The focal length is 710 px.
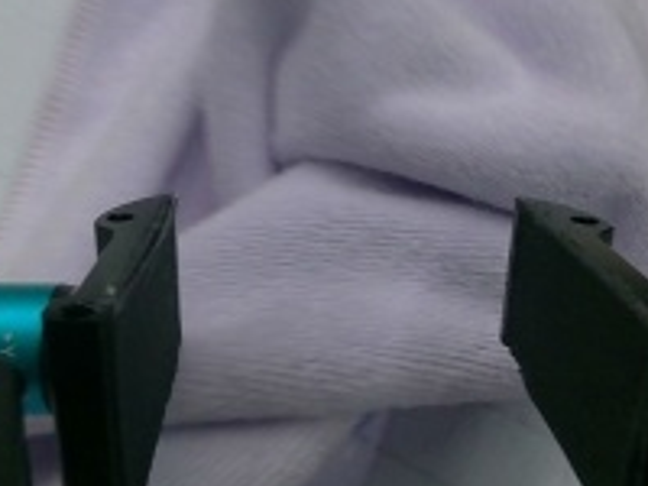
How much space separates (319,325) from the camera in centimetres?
9.8

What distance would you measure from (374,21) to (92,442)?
0.080 meters

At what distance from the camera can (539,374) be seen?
0.283 feet

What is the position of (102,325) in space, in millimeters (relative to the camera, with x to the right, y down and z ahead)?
(-22, 8, 67)

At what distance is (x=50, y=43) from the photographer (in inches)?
7.85

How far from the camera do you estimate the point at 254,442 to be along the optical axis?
3.95 inches

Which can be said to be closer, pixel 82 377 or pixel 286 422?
pixel 82 377

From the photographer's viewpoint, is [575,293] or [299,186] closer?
[575,293]

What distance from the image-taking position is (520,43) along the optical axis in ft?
0.416

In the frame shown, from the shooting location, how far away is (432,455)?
149 millimetres

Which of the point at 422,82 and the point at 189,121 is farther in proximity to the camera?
the point at 189,121

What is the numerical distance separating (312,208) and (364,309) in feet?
0.057

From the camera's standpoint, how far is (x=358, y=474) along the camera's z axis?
143 mm

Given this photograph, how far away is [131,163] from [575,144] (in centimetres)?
8.1

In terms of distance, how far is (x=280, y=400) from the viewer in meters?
0.098

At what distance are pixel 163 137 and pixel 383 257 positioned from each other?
0.189 ft

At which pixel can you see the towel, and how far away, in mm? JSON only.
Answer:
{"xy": [351, 315], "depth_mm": 100}

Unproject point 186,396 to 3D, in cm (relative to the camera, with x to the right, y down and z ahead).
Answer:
(-1.9, 2.1, 9.8)
